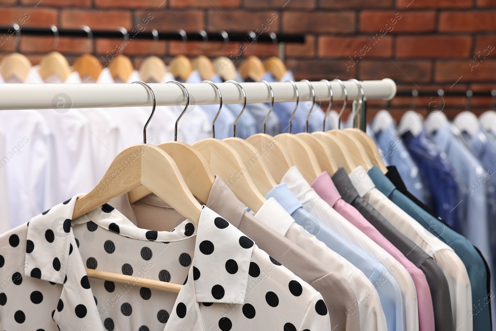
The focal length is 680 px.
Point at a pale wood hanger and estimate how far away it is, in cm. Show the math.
Pixel: (145, 175)
Opposite edges: (128, 279), (152, 90)
Apparent span = √((152 - 128)² + (279 - 90)²) = 191 px
Real span ≈ 22.8 cm
Distance = focal length · real span / apparent span = 680 · 22.8 / 191 = 81.2 cm
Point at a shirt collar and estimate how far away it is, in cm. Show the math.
Pixel: (299, 186)
Opposite edges: (287, 171), (313, 203)
Apparent span = √((313 - 287)² + (203 - 171)²) = 41 px
Real span ≈ 5.6 cm
Distance = focal length · real span / apparent span = 680 · 5.6 / 41 = 92.9 cm
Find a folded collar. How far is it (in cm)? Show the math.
Pixel: (344, 185)
Opposite edges: (337, 170), (352, 201)
Apparent span = √((352 - 337)² + (201 - 170)²) = 34 px
Real span ≈ 5.0 cm
Distance = focal length · real span / apparent span = 680 · 5.0 / 34 = 100.0 cm
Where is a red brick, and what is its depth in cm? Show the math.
Pixel: (397, 21)
Opposite edges: (360, 21), (435, 21)
Apparent span = 435 - 360 = 75 px
Real span ≈ 21.5 cm
Distance = focal length · real span / apparent span = 680 · 21.5 / 75 = 194.9 cm
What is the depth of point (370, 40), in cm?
198.9
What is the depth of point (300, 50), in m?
2.02
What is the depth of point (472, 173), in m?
1.44
